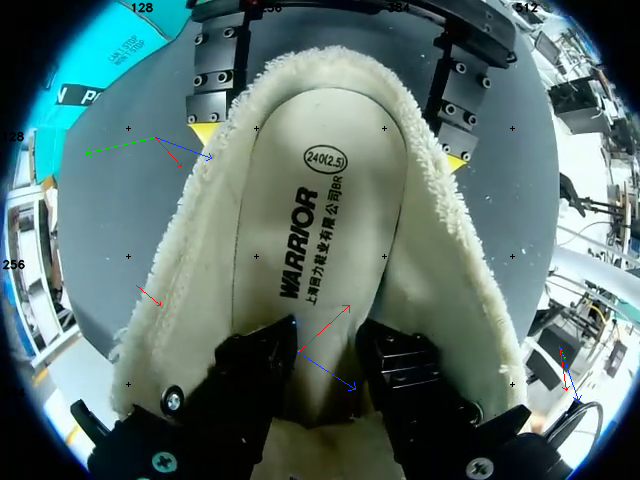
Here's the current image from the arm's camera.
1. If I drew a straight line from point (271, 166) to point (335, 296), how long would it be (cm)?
6.2 centimetres
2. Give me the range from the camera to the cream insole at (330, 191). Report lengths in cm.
Around 8.2 centimetres.
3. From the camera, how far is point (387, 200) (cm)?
I'd say 8.1 centimetres.
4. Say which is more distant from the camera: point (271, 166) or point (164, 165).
Point (164, 165) is the more distant one.
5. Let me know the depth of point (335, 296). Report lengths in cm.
It's 9.1 centimetres away.
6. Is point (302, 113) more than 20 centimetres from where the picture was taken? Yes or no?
No.
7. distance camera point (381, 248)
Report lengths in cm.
8.6 centimetres from the camera.
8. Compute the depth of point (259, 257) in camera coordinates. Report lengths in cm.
That's 8.9 centimetres.
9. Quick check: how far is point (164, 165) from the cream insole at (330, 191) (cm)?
Straight line: 11.5 centimetres.
